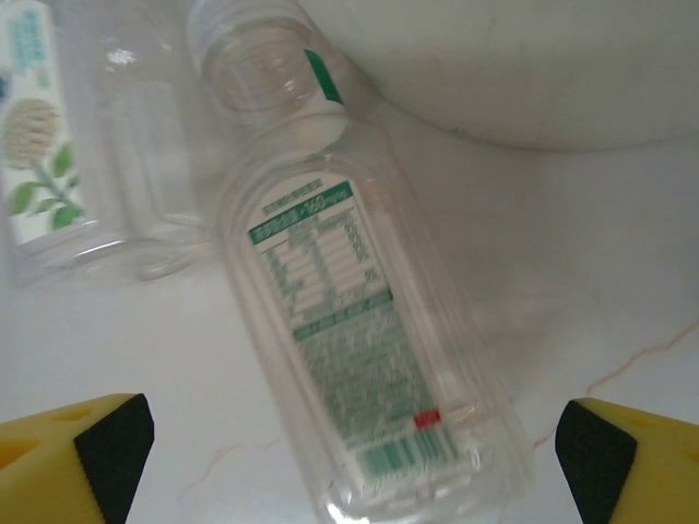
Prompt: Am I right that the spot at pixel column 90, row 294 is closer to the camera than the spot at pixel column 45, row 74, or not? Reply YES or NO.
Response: NO

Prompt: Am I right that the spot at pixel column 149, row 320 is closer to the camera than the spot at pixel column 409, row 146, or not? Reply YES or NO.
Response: NO

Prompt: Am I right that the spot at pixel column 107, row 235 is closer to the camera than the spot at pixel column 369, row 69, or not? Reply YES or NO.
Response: YES

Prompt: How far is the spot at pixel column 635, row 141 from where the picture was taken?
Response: 13.7 centimetres

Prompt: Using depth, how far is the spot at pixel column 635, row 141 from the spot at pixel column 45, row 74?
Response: 18.3 centimetres

